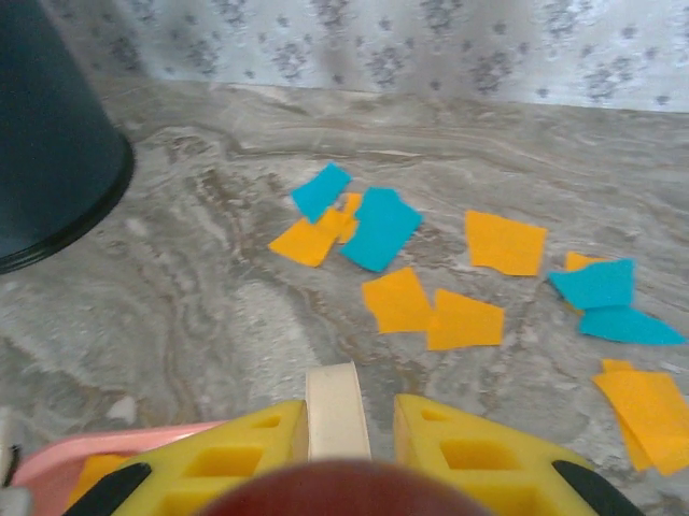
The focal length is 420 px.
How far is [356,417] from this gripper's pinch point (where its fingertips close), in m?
0.009

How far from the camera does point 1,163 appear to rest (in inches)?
12.81

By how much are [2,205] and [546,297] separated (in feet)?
1.436

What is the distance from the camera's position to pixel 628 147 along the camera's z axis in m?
0.409

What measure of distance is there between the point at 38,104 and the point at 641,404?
49.0 cm

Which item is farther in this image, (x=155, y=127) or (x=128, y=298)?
(x=155, y=127)

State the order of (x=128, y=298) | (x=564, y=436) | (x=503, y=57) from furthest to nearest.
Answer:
1. (x=503, y=57)
2. (x=128, y=298)
3. (x=564, y=436)

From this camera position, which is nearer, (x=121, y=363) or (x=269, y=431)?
(x=269, y=431)

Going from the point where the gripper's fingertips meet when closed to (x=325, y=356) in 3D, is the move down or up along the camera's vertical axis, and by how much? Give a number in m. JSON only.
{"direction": "down", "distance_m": 0.035}

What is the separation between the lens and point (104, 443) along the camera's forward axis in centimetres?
23.6

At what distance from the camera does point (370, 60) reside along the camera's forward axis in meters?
0.476

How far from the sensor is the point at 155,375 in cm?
30.3

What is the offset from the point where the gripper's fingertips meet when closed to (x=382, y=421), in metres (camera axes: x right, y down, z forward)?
(0.023, 0.070, 0.177)

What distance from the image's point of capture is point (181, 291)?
0.347 meters

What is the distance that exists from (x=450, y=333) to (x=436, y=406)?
22.9 cm

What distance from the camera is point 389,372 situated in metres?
0.290

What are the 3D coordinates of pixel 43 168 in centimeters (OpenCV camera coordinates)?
(-25.5, -7.6, 35.1)

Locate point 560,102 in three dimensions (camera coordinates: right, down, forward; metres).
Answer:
(0.236, -0.172, 0.459)

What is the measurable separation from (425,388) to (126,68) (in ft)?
1.876

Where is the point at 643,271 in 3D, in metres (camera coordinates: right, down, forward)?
(0.230, 0.010, 0.323)

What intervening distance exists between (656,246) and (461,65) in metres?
0.265

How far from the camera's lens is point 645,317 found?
29.8cm

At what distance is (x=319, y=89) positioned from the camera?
1.700 feet

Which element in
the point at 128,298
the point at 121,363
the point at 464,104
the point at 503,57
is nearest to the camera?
the point at 121,363

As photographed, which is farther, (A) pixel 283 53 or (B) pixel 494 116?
(A) pixel 283 53

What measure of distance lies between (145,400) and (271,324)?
101 mm

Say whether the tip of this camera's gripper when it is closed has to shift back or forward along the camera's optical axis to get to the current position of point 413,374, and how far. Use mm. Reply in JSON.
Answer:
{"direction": "forward", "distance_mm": 194}
